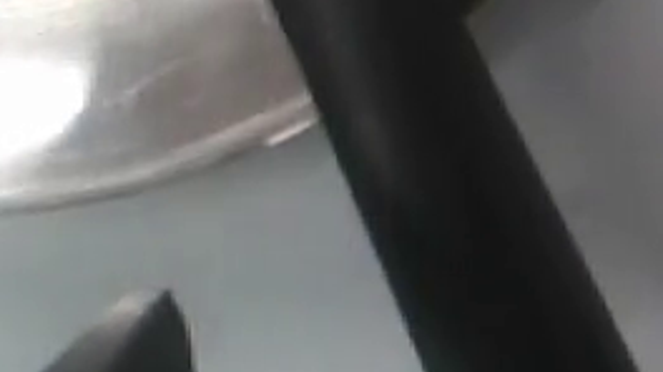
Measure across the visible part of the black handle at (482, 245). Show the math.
Real span ≈ 1.6 cm
Edges: (394, 290), (556, 209)
Span in the image = √((556 − 394)² + (290 − 209)²) = 181 px
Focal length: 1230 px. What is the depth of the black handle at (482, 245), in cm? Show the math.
Distance = focal length × real span / span in the image = 1230 × 1.6 / 181 = 10.9 cm
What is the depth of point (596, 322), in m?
0.107
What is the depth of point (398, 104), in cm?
10.3
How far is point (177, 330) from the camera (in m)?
0.115
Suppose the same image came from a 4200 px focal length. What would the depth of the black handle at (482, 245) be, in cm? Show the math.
Distance = focal length × real span / span in the image = 4200 × 1.6 / 181 = 37.1 cm
